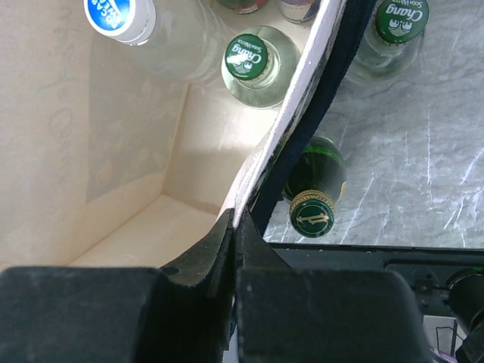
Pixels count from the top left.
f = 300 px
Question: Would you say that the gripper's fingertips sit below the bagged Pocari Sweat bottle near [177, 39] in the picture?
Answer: yes

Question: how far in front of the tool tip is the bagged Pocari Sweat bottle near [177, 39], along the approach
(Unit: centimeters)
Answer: 10.7 centimeters

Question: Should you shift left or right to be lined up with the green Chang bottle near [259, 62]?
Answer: right

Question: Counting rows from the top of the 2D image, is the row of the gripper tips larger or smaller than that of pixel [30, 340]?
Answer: smaller

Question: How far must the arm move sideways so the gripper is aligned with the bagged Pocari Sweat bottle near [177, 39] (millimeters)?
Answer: left: 40 millimeters

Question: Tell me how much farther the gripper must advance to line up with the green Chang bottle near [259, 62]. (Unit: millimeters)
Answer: 89 millimeters

